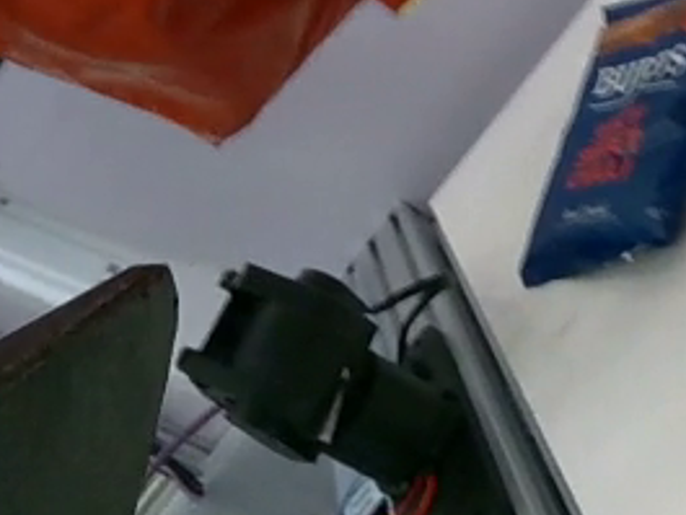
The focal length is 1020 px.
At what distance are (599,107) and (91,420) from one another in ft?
1.696

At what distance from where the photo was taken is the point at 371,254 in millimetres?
857

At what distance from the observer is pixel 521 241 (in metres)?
0.650

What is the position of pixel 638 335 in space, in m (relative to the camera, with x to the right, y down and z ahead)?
(0.146, 0.039, 0.495)

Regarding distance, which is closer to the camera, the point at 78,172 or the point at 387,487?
the point at 387,487

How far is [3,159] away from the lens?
82.1 cm

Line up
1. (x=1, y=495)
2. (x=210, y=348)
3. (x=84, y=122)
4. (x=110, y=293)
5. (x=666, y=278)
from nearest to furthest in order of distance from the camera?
(x=1, y=495) < (x=110, y=293) < (x=666, y=278) < (x=210, y=348) < (x=84, y=122)

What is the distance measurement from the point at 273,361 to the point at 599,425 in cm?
16.5

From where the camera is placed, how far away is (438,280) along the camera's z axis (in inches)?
27.57

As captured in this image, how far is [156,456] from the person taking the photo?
92.0cm

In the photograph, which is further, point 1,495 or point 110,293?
point 110,293

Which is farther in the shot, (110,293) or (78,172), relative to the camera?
(78,172)

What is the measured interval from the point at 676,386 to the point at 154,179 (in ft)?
1.656

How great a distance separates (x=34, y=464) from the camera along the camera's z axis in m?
0.109

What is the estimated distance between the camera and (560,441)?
1.654ft

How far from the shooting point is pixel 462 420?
576mm

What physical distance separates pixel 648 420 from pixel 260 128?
461 mm

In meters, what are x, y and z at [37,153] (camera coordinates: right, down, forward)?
(-0.236, -0.082, 0.821)

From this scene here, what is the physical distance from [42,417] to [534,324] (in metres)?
0.496

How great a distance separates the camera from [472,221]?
73.0 cm

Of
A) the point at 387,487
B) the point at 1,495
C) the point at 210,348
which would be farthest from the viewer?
the point at 387,487

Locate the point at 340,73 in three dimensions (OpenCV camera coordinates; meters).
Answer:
(-0.002, -0.148, 0.814)

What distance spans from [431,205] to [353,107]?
11.2cm
